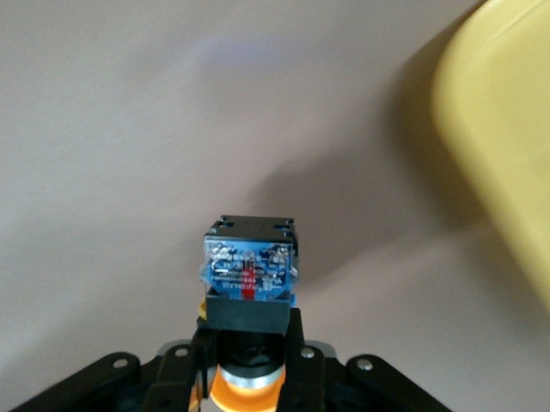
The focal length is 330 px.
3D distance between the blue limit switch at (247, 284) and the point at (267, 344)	2.8 cm
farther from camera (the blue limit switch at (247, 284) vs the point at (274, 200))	The point at (274, 200)
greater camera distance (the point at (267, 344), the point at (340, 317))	The point at (340, 317)
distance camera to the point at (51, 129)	17.6 cm
